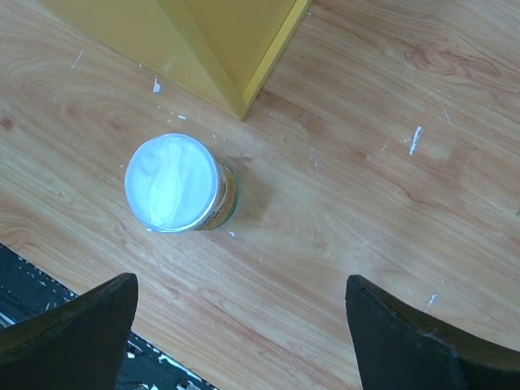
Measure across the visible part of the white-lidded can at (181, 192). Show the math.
Actual span ≈ 7.3 cm
Endpoints: (181, 134), (181, 231)
Span in the image = 231 - 134 = 97 px
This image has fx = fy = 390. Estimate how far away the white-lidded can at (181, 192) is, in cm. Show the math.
Depth = focal length × actual span / span in the image = 390 × 7.3 / 97 = 29.4 cm
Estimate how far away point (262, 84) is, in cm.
36.1
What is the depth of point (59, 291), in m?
0.401
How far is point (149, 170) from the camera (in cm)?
29.4
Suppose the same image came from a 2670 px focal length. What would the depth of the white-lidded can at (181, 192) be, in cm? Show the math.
Depth = focal length × actual span / span in the image = 2670 × 7.3 / 97 = 200.9 cm
